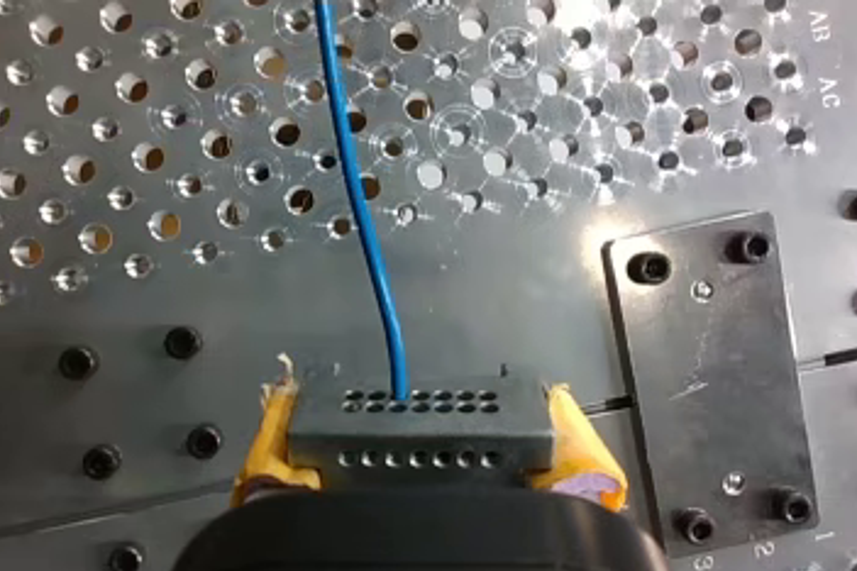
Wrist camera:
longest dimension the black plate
At full length, the black plate measures close to 10.0 cm.

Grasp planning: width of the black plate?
The black plate has a width of 5.0 cm.

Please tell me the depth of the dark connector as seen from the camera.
From the lens, the dark connector is about 11.5 cm away.

